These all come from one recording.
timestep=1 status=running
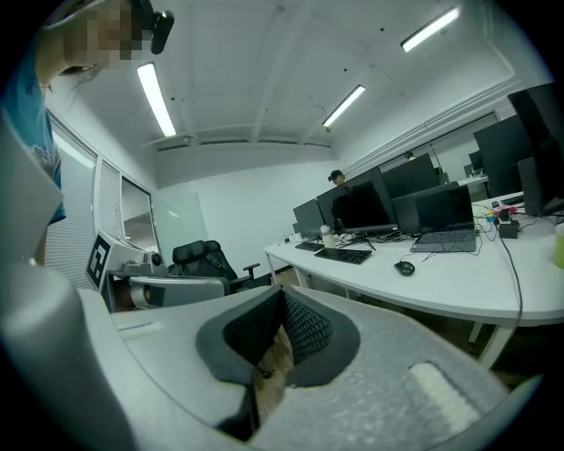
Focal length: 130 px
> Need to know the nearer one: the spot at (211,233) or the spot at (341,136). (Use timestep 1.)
The spot at (211,233).
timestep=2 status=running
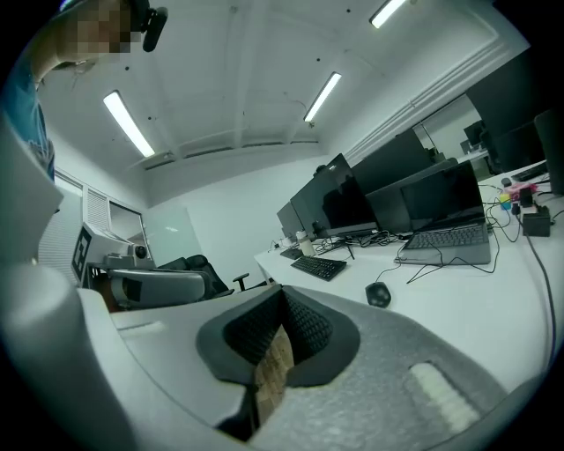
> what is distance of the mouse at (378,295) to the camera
Looks like 0.27m.
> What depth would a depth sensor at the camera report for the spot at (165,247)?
Around 2.06m.
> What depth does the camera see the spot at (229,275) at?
Close to 2.40m.
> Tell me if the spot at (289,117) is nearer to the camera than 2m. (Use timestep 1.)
No
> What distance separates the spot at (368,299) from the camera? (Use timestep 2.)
It's roughly 0.28m from the lens.
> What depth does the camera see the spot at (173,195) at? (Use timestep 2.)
The camera is 2.32m from the spot at (173,195).
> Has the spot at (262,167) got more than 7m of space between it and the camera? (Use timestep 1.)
No
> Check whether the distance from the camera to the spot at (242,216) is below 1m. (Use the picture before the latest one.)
No
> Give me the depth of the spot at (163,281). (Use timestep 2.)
It's 0.08m away.
